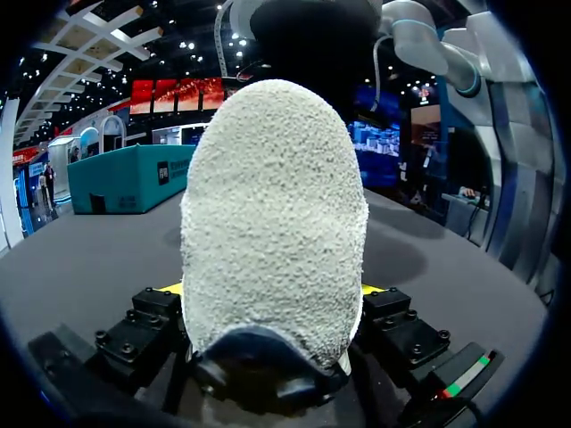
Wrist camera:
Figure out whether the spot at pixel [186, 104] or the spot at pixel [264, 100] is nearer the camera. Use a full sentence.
When the spot at pixel [264, 100] and the spot at pixel [186, 104] are compared by distance to the camera, the closer is the spot at pixel [264, 100].
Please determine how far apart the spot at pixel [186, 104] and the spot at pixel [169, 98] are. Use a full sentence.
The spot at pixel [186, 104] and the spot at pixel [169, 98] sit about 593 mm from each other.
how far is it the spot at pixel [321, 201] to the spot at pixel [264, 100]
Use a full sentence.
The distance separating the spot at pixel [321, 201] and the spot at pixel [264, 100] is roughly 40 mm.
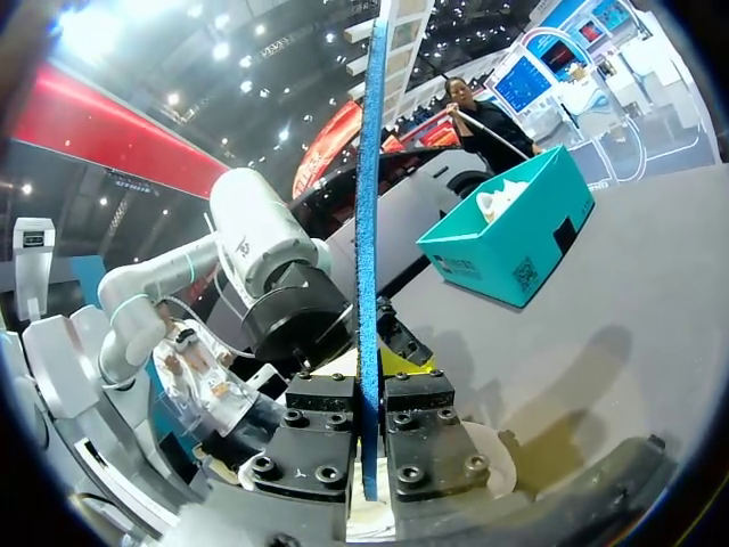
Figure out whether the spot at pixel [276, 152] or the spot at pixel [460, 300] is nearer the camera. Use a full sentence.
When the spot at pixel [460, 300] and the spot at pixel [276, 152] are compared by distance to the camera, the closer is the spot at pixel [460, 300].
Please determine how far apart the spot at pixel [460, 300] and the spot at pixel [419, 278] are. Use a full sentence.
The spot at pixel [460, 300] and the spot at pixel [419, 278] sit about 375 mm from each other.
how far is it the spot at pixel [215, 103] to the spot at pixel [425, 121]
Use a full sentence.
The distance separating the spot at pixel [215, 103] and the spot at pixel [425, 121] is roughly 6041 mm.
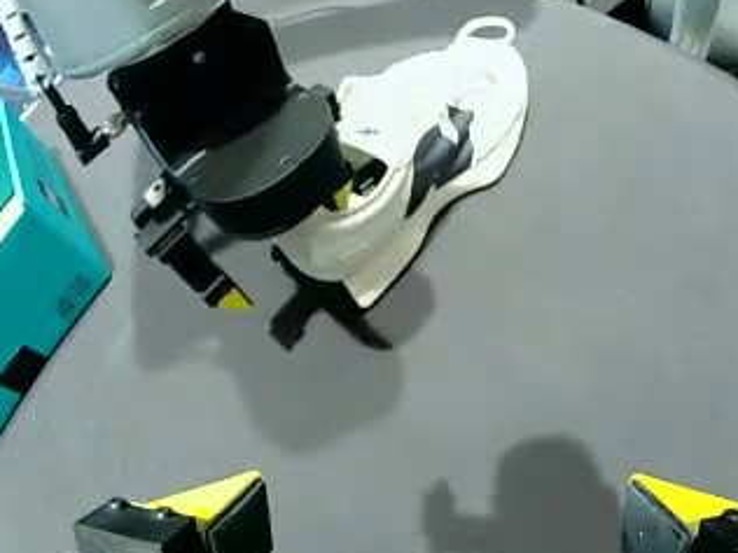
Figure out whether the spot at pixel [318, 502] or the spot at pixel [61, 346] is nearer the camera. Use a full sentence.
When the spot at pixel [61, 346] and the spot at pixel [318, 502] are compared by distance to the camera, the closer is the spot at pixel [318, 502].
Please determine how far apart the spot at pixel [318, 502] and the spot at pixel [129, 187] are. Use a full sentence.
The spot at pixel [318, 502] and the spot at pixel [129, 187] sit about 437 mm from each other.
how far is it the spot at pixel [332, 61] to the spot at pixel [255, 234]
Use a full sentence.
The distance separating the spot at pixel [332, 61] and the spot at pixel [255, 234] is roughly 425 mm.
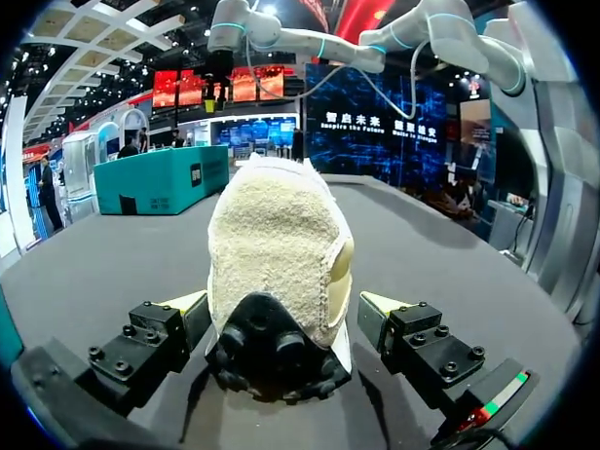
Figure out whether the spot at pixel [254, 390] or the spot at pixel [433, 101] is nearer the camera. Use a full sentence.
When the spot at pixel [433, 101] and the spot at pixel [254, 390] are compared by distance to the camera, the closer is the spot at pixel [254, 390].
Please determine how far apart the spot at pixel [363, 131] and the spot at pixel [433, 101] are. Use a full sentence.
The spot at pixel [363, 131] and the spot at pixel [433, 101] sit about 1308 mm from each other.
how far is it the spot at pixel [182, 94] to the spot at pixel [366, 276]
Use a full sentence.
The distance separating the spot at pixel [182, 94] and the spot at pixel [366, 276] is roughly 5992 mm.
